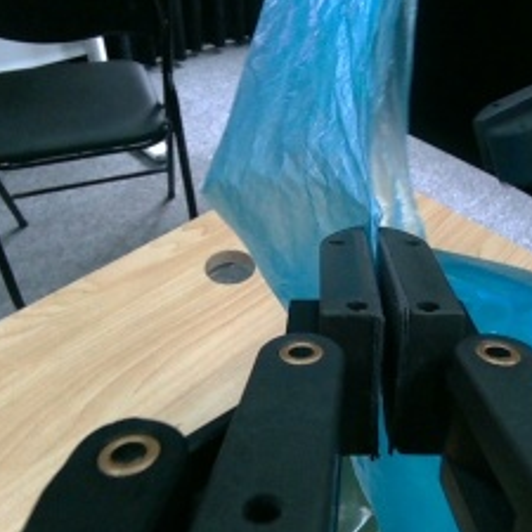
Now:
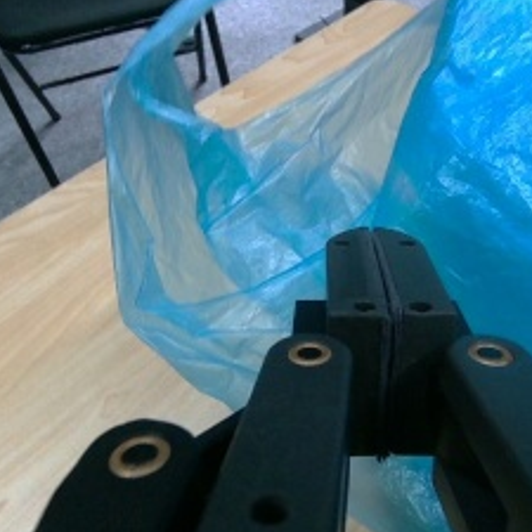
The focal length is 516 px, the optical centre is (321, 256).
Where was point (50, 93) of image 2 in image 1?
[21, 201]
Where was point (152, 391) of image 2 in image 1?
hidden
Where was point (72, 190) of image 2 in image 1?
[32, 314]
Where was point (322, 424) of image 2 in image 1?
on the gripper
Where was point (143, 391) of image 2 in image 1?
hidden
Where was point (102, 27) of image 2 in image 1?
[80, 150]
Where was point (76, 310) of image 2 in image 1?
[24, 433]
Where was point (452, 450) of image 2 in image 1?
on the gripper
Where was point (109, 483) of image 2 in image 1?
on the gripper
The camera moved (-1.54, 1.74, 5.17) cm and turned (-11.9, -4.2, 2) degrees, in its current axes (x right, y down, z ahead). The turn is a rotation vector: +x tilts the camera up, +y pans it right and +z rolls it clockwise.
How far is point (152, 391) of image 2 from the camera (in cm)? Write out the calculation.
Same point in image 1: hidden, so can't triangulate
Estimated depth ~ 32.0 cm
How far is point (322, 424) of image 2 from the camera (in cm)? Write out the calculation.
Same point in image 1: it moves with the camera, so can't triangulate
Estimated depth ~ 5.9 cm
